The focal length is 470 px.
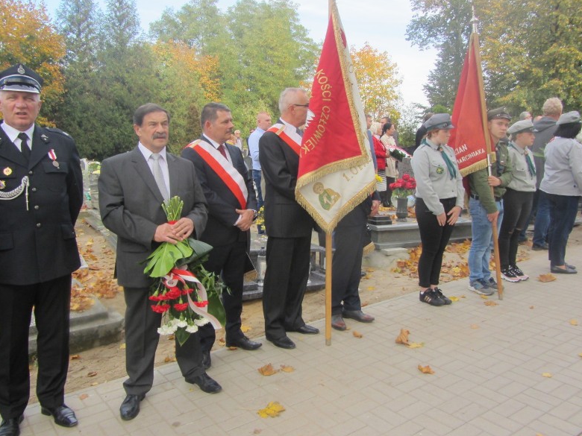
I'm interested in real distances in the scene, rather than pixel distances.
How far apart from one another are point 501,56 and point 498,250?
27.7m

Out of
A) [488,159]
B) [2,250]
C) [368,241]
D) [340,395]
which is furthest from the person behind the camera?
[368,241]

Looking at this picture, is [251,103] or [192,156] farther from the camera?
[251,103]

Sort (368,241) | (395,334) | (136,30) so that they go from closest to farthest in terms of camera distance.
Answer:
1. (395,334)
2. (368,241)
3. (136,30)

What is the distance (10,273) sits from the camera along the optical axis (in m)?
2.93

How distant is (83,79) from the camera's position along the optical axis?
907 inches

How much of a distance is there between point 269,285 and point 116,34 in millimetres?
28099

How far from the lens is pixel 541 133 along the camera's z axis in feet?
30.5

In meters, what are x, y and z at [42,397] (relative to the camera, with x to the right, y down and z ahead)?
(-1.68, 1.22, 3.19)

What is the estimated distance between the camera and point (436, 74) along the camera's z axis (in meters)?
40.9

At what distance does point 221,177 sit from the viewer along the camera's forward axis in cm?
406

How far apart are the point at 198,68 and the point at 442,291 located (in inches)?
1553

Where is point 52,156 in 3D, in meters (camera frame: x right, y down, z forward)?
(-1.57, -0.41, 3.09)

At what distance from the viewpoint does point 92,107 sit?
22.5m

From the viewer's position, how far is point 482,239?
19.5 feet

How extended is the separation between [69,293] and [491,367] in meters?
3.38

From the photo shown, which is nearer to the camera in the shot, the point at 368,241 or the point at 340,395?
the point at 340,395

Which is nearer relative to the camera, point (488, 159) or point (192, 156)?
point (192, 156)

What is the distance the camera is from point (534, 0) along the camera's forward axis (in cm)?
2792

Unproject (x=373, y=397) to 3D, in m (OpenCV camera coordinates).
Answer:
(0.61, 1.32, 3.53)

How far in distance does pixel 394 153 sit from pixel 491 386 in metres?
7.34

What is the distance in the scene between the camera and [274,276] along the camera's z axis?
446cm

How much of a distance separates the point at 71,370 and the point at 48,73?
67.6 ft
